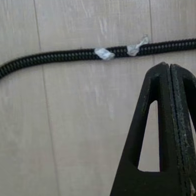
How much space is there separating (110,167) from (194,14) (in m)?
0.340

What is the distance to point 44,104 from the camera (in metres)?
0.648

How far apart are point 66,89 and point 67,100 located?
2.1 centimetres

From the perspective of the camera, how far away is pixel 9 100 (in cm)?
65.4

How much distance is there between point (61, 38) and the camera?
61.9 cm

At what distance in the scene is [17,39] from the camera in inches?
24.69

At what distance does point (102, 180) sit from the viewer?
66.8cm

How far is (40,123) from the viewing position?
65.7cm

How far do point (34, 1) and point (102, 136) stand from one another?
0.284 m

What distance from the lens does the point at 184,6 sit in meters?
0.584

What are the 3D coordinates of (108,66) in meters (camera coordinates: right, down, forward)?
(0.021, -0.060, 0.620)

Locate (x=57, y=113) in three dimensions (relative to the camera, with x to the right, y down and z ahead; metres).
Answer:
(-0.078, 0.029, 0.649)

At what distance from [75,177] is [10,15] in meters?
0.337

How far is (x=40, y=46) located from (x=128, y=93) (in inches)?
7.38

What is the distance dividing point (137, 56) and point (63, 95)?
0.160 meters

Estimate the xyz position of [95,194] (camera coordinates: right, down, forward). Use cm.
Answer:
(-0.4, 19.7, 67.4)

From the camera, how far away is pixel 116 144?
647mm

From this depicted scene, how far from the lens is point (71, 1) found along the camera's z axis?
0.603 meters
